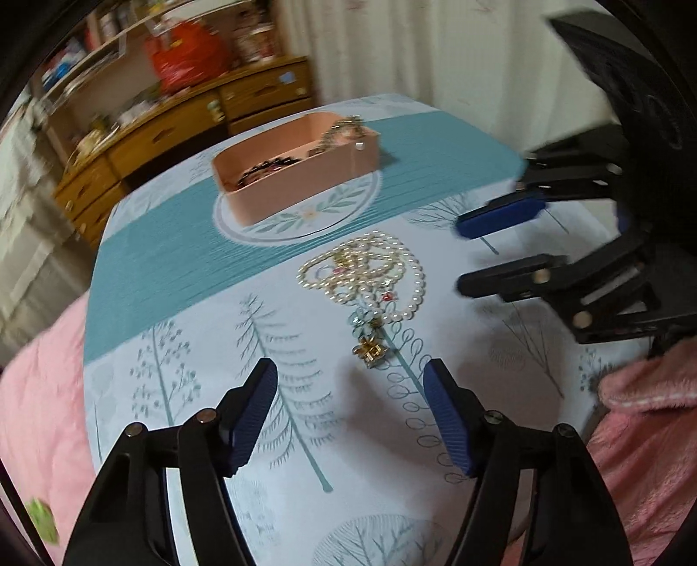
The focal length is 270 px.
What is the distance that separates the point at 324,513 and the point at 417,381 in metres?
0.108

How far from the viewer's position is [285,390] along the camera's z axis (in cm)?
17.2

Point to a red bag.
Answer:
(187, 57)

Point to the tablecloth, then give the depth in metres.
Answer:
[174, 261], 0.249 metres

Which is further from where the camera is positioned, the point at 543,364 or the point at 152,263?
the point at 152,263

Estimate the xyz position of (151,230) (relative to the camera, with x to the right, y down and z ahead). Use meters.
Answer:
(-0.267, -0.089, 0.289)

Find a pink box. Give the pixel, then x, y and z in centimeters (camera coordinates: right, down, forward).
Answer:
[296,174], at (-5.0, -12.0, 24.4)

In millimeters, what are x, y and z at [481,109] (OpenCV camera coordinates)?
(229, -316, 331)

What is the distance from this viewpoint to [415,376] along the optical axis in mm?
169

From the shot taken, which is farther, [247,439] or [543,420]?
[543,420]

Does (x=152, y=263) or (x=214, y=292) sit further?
(x=152, y=263)

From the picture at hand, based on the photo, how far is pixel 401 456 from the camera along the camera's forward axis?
143mm

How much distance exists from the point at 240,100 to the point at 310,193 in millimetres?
819

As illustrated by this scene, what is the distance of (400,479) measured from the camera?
135 mm

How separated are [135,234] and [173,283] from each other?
0.523 ft

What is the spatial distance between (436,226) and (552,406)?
0.187 meters

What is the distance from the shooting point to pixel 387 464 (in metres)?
0.141

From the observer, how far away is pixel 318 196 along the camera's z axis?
27.5cm

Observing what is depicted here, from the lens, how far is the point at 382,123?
0.373 metres

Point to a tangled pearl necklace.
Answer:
(366, 279)

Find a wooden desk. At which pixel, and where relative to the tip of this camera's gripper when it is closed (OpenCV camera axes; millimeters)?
[174,126], offset (-619, -643, 544)

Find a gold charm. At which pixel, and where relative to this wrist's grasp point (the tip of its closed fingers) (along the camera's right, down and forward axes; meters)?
(370, 351), offset (0.016, 0.001, 0.039)

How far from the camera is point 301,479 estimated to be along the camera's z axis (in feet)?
0.458
